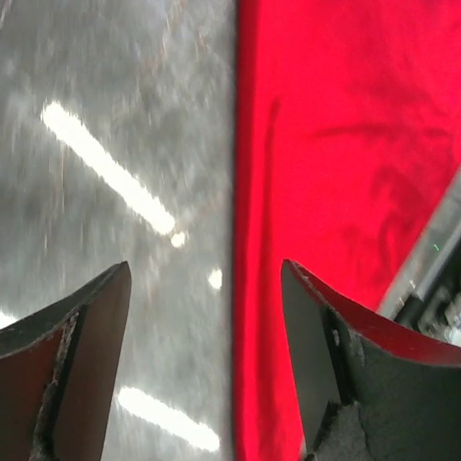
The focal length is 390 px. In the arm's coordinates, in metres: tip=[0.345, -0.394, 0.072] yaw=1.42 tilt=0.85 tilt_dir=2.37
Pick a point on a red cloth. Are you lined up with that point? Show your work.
Red cloth: at (365, 107)
Spot straight below the gripper: (138, 236)
Offset right in the image ~ 0.178 m
Offset up in the image ~ 0.067 m
Image right, in the arm's axes = (cos(yaw), sin(yaw)) = (cos(1.42), sin(1.42)) = (0.150, 0.989)
Image up, in the arm's axes = (-sin(yaw), cos(yaw)) = (-0.989, 0.150)
Move = offset right * image right + offset up * image up = 0.178 * (0.150, 0.989) + 0.067 * (-0.989, 0.150) = (-0.040, 0.186) m
Target = tip + move = (0.345, -0.394) + (-0.040, 0.186) = (0.305, -0.208) m
Distance to move = sqrt((-0.040)**2 + 0.186**2) = 0.190 m
Lined up (within 0.02 m)? 0.190 >= 0.02, so no
